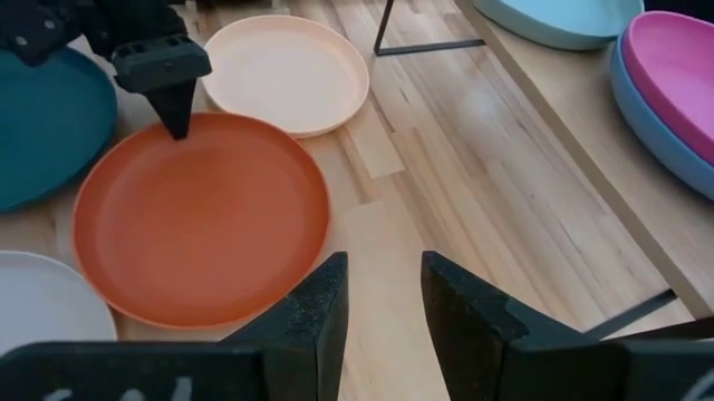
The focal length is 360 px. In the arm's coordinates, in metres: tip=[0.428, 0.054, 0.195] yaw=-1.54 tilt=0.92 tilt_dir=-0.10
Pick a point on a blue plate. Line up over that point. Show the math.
Blue plate: at (642, 111)
Where the gripper would land: (327, 361)
Offset right in the picture ~ 0.178 m
Offset up in the picture ~ 0.128 m
Picture right, in the arm's axes = (cos(yaw), sin(yaw)) = (cos(-1.54), sin(-1.54)) = (0.031, -1.000)
Picture up, in the arm's axes = (-sin(yaw), cos(yaw)) = (1.000, 0.031)
Move = offset right * picture right + offset up * picture up = 0.178 * (0.031, -1.000) + 0.128 * (1.000, 0.031) = (0.134, -0.174) m
Target = tip + move = (0.428, 0.054) + (0.134, -0.174) = (0.562, -0.120) m
Distance to move = sqrt(0.134**2 + (-0.174)**2) = 0.220 m
Lined up before moving (within 0.02 m)? 0.220 >= 0.02, so no
